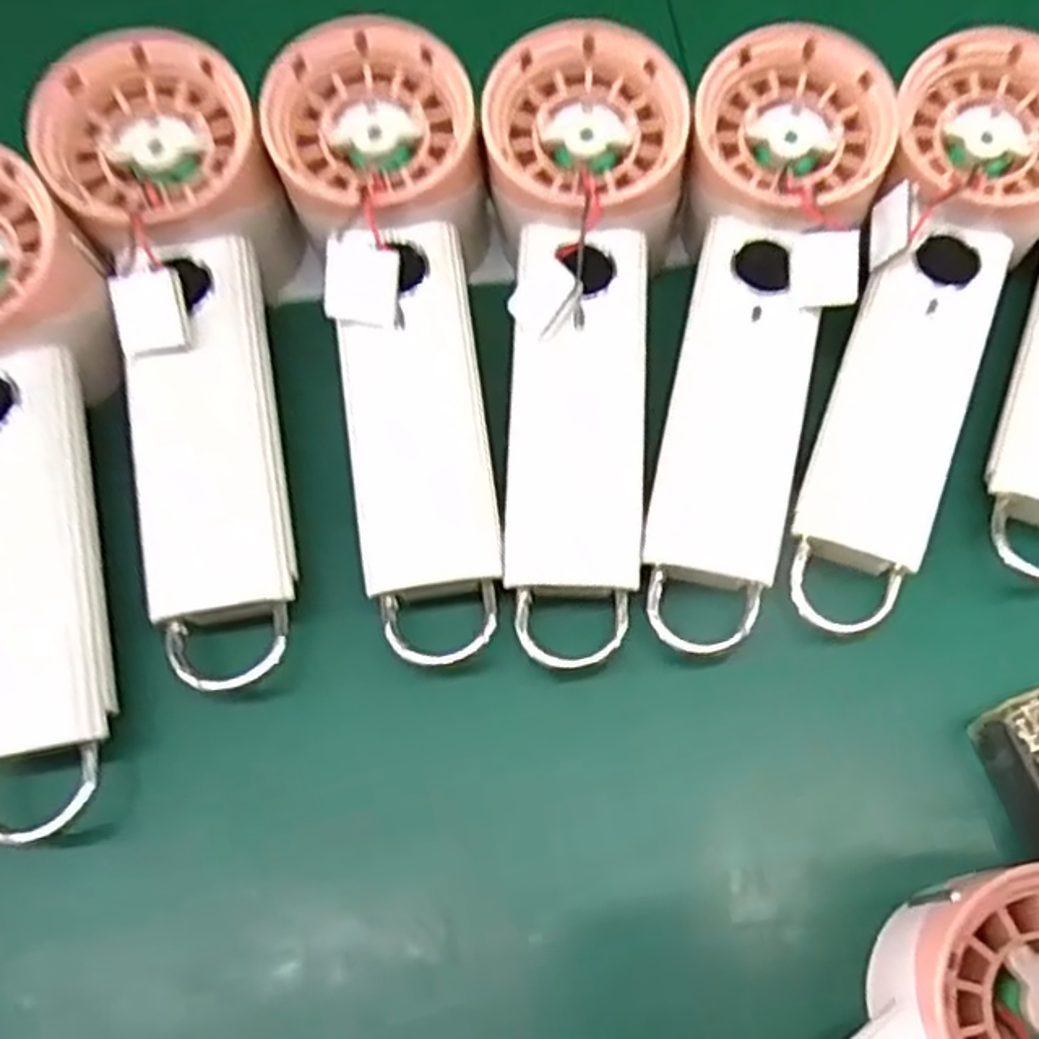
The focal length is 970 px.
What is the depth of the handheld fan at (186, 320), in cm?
29.6
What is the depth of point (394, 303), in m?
0.28
